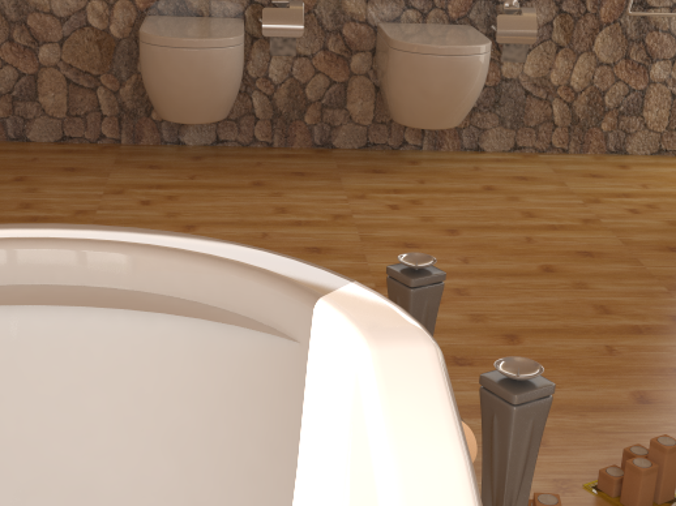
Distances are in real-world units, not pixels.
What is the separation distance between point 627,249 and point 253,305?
2494 millimetres

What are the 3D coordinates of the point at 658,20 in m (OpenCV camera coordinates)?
(1.25, -0.91, 4.54)

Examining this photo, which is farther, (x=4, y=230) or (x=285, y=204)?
(x=285, y=204)

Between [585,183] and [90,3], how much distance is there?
1967 millimetres

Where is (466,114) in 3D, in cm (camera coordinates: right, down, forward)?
(47, -51, 427)

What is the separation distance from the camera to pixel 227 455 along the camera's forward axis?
4.53 feet

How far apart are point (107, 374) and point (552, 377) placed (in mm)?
1519

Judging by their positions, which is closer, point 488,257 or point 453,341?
point 453,341

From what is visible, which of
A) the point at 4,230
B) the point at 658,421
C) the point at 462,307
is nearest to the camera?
the point at 4,230

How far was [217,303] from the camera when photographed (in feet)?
4.45

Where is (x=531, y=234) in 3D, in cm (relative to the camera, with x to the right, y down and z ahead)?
(62, -6, 372)

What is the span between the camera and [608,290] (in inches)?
129

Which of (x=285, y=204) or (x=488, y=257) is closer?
(x=488, y=257)

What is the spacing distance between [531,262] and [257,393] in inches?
87.6

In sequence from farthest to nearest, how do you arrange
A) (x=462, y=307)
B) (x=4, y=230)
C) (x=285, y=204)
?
(x=285, y=204) → (x=462, y=307) → (x=4, y=230)

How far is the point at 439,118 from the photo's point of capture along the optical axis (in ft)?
13.8

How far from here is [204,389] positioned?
1.39 metres

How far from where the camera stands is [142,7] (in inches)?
171

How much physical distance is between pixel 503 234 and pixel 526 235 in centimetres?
7

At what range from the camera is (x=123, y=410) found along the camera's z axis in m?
1.43

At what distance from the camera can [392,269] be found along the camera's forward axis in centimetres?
203

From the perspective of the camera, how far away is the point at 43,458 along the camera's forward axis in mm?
1439

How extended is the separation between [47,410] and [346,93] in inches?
127
